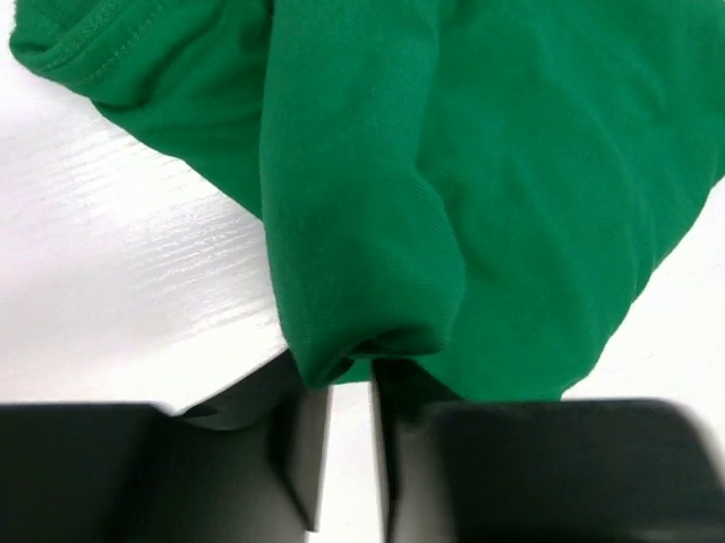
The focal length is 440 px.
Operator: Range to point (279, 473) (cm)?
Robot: About 7.2 cm from the camera.
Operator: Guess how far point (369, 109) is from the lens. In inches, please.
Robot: Somewhere near 4.3 in.
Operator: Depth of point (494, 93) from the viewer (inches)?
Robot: Roughly 5.4 in.
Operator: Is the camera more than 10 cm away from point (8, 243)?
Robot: Yep.
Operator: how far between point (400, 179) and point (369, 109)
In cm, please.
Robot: Roughly 2.0 cm.
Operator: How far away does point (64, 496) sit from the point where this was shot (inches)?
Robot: Somewhere near 1.2 in.
